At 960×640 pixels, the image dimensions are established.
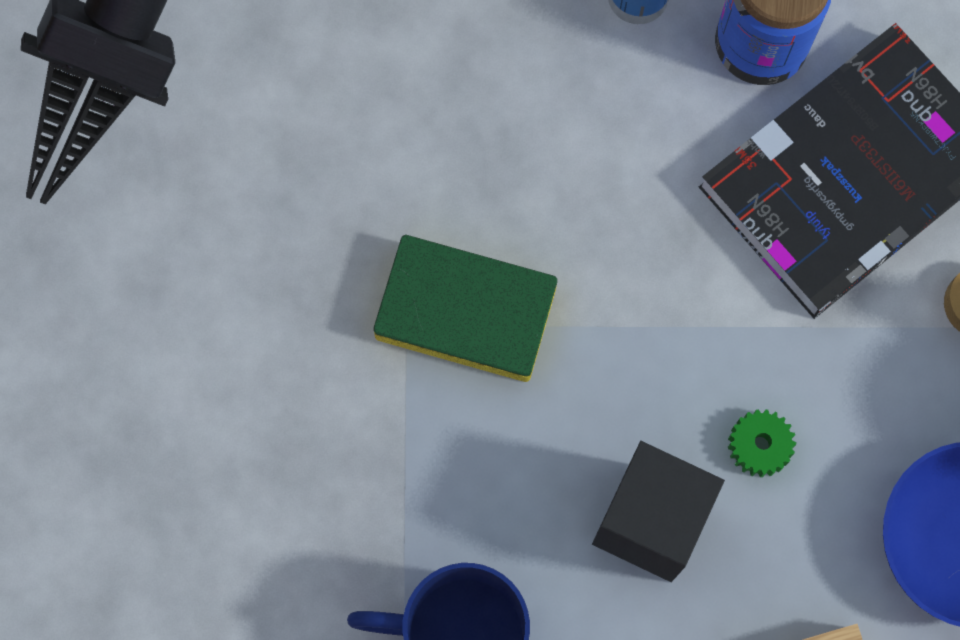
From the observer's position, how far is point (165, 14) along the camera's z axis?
1451 mm

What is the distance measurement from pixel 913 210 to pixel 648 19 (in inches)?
9.02

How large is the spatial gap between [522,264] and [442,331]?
0.264 ft

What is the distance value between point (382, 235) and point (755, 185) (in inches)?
10.15

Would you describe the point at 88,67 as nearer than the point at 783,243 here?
Yes

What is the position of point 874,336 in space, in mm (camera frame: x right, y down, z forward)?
(269, 11, 1400)

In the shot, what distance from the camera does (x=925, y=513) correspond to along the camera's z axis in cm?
136.8

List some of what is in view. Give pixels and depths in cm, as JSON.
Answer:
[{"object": "sponge", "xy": [465, 308], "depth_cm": 137.6}, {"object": "gear", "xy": [756, 455], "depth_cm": 136.4}]

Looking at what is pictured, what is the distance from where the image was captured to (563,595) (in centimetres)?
135.7

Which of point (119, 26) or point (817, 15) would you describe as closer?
point (119, 26)

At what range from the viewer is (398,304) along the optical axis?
1.377 m

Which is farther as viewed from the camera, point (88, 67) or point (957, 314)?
point (957, 314)

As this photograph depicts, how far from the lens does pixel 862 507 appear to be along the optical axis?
4.502 ft

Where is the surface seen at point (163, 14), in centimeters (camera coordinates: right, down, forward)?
(-22.4, -21.6, 145.1)

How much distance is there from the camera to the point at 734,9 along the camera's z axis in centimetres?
135.6

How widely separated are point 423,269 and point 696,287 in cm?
18.9

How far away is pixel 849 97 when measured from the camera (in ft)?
4.641

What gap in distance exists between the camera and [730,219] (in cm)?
141.8
